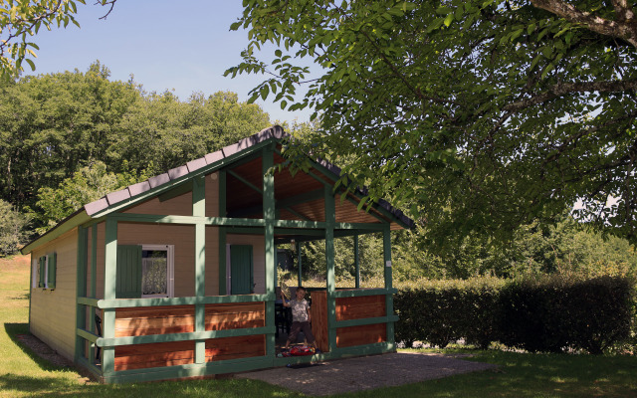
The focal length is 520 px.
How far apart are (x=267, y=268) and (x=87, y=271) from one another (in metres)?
4.54

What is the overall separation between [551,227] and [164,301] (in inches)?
1231

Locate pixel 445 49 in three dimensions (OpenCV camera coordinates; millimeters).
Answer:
(2562, -3024, 10477)

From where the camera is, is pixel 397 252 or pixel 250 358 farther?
pixel 397 252

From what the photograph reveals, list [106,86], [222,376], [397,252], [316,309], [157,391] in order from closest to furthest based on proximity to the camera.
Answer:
[157,391], [222,376], [316,309], [397,252], [106,86]

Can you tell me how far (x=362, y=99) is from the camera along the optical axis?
8.76 m

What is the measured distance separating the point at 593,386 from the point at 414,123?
5.42 meters

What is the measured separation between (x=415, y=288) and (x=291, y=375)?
5.70 metres

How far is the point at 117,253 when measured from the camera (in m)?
12.2

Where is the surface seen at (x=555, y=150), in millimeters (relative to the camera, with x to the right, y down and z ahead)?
(4656, -947, 10180)

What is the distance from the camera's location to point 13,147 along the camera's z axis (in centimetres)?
4688

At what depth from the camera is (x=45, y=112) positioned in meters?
46.3

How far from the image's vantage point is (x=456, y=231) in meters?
10.6

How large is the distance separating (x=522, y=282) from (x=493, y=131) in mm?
6537

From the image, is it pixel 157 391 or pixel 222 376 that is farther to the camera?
pixel 222 376

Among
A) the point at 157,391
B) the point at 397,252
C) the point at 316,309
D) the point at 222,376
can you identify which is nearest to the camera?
the point at 157,391

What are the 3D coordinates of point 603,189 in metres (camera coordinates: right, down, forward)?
(6.01, -0.20, 10.94)

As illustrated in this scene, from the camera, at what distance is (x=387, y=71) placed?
912cm

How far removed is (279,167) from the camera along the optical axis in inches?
392

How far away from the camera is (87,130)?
154 feet

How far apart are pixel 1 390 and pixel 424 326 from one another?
32.6 feet

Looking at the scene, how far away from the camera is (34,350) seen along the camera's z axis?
45.7ft

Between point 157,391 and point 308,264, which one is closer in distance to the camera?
point 157,391
